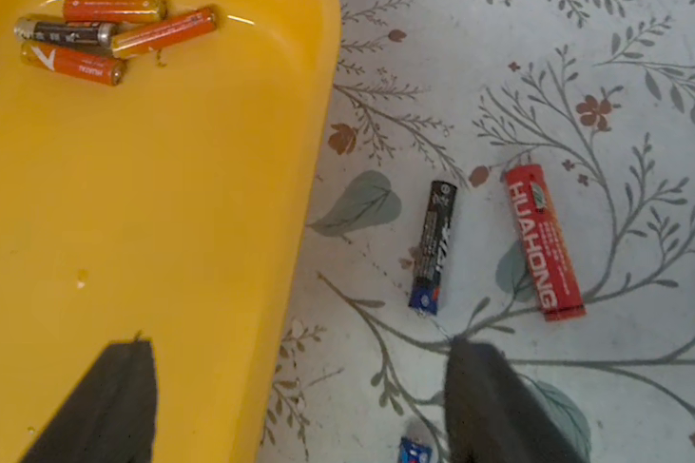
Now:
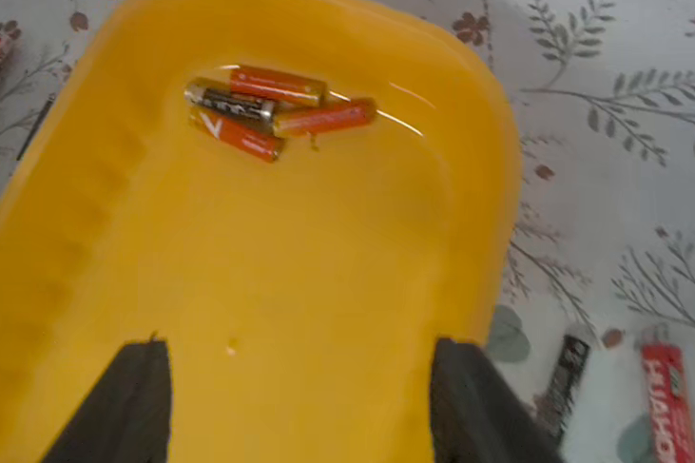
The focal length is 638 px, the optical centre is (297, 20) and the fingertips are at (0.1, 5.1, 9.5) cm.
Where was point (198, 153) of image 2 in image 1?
[35, 90]
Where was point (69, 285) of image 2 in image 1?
out of view
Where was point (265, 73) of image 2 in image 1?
out of view
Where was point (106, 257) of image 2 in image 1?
out of view
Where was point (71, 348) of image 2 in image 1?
out of view
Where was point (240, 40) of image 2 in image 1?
out of view
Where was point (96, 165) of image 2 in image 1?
out of view
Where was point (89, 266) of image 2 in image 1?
out of view
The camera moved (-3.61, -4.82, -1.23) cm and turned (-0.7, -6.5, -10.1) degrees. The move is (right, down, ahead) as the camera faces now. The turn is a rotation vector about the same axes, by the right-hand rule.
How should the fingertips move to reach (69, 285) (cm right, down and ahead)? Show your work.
Match in image 1: out of view, so can't triangulate
Estimated depth ≈ 25.9 cm
Right of the camera ≈ -9.2 cm
Down from the camera ≈ 10.1 cm
Offset = (right, down, depth) - fingertips = (-9.2, 10.1, 25.9) - (0.1, 5.1, 9.5) = (-9.3, 5.0, 16.4) cm
Would closing now pinch that exact spot? no
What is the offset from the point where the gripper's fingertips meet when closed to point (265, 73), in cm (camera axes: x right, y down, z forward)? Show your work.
Match in image 1: out of view, so can't triangulate
Estimated depth ≈ 29.7 cm
Right of the camera ≈ -1.5 cm
Down from the camera ≈ 2.3 cm
Offset = (right, down, depth) - fingertips = (-1.5, 2.3, 29.7) - (0.1, 5.1, 9.5) = (-1.6, -2.8, 20.2) cm
Would closing now pinch that exact spot? no
